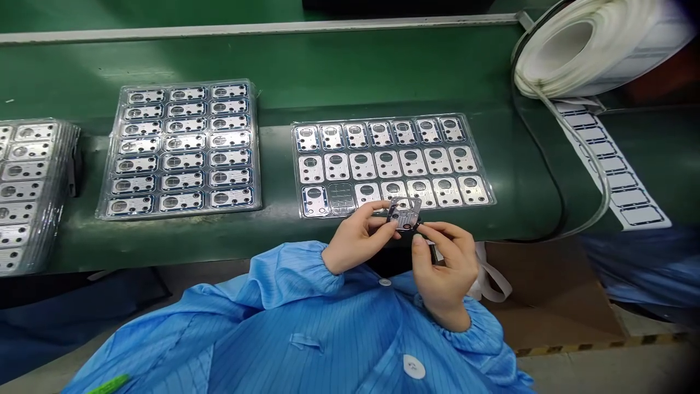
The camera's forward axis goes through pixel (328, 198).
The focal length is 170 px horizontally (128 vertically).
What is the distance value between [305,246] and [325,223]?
57mm

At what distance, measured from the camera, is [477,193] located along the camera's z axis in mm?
292

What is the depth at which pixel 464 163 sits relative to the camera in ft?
1.00

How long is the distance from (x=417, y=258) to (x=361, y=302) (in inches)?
4.26

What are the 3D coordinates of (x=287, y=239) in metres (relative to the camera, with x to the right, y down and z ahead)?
(-0.063, 0.085, 0.270)

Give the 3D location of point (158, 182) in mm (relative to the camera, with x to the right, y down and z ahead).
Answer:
(-267, -34, 273)

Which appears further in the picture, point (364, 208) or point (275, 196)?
point (275, 196)

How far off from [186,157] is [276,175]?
0.15 m

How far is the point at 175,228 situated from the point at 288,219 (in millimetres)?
177

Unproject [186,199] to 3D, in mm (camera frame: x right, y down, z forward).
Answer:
(-217, 2, 268)

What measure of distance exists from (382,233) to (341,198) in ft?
0.34

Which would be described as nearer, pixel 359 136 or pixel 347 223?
pixel 347 223

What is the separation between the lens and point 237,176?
279 mm

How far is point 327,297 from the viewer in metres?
0.23

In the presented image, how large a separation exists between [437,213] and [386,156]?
15.1 cm

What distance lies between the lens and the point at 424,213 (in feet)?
0.93

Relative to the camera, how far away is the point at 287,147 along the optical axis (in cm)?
30.2

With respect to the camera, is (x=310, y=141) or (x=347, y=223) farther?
(x=310, y=141)

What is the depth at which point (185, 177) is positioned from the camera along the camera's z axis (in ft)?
0.90

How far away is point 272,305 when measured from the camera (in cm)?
19.8

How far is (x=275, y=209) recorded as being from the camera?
0.935ft
